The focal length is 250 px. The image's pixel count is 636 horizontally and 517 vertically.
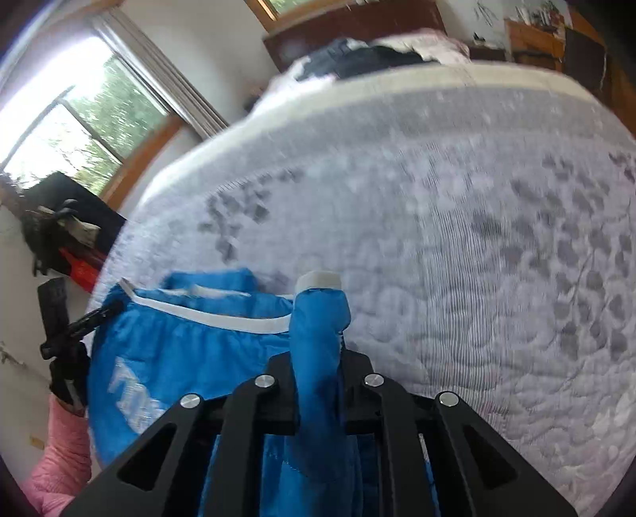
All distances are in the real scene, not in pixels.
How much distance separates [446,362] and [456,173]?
0.164 m

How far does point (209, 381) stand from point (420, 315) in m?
0.169

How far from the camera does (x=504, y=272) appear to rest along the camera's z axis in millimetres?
133

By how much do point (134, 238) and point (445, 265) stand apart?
720 millimetres

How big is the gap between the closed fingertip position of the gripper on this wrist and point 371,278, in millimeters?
71

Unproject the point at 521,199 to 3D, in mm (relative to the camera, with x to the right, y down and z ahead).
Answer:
(169, -59, 144)

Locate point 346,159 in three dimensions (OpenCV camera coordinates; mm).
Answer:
(32, -130, 263)

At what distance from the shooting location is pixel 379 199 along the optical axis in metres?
0.213

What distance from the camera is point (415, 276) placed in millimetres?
164

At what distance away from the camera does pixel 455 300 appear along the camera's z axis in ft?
0.470

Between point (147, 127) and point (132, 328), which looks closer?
point (132, 328)

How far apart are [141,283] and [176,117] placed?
2018 millimetres

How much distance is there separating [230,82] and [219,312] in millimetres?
2938

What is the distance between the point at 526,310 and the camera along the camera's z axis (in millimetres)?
115

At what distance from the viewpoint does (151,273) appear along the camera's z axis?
0.372 meters

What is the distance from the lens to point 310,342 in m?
0.089

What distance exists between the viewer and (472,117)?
207 mm

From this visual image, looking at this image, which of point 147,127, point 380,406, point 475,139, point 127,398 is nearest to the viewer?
point 380,406

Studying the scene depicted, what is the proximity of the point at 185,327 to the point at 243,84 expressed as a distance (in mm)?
3087

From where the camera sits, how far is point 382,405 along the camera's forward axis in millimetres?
66

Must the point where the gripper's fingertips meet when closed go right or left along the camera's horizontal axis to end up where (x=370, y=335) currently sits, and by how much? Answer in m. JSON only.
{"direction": "right", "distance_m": 0.034}

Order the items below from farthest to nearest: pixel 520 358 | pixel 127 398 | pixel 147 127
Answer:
1. pixel 147 127
2. pixel 127 398
3. pixel 520 358

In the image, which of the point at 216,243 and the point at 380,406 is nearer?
the point at 380,406

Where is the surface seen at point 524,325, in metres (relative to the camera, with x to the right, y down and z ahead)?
(0.132, 0.035, 0.112)

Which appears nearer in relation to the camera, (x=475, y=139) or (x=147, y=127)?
(x=475, y=139)

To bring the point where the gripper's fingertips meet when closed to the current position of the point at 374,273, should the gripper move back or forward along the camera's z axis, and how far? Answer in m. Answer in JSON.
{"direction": "forward", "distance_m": 0.052}

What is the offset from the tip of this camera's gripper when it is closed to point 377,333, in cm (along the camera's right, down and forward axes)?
(3.8, 0.6, 2.8)
